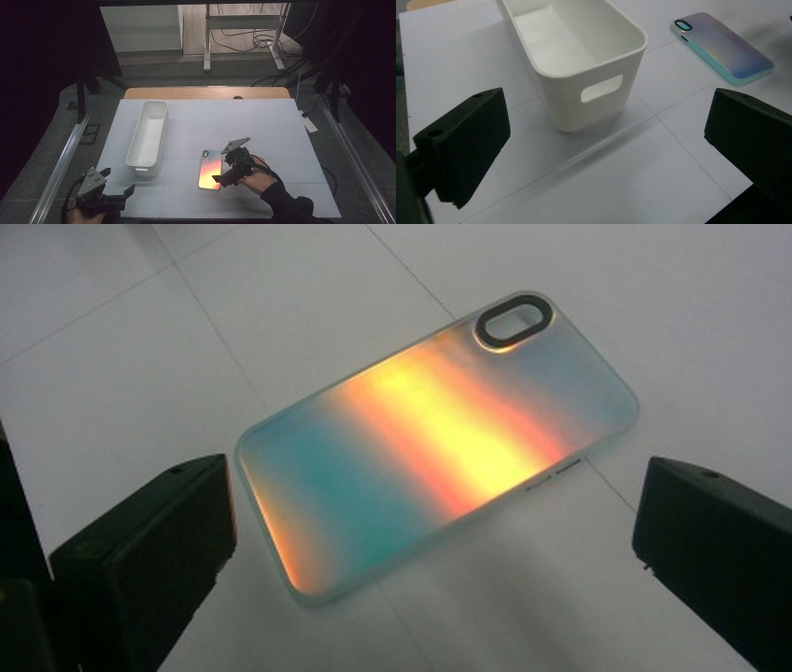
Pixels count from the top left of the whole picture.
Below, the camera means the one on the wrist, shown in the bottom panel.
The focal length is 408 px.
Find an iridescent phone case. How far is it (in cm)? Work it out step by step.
Location: (439, 439)
Endpoints: (266, 528), (593, 347)
Size in pixels = sqrt((593 - 266)**2 + (528 - 347)**2) = 374 px
Physical size ~ 14.8 cm
Distance = focal length * physical size / size in pixels = 408 * 14.8 / 374 = 16.1 cm
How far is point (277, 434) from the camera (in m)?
0.161
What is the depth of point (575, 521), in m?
0.150
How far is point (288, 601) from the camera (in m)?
0.151
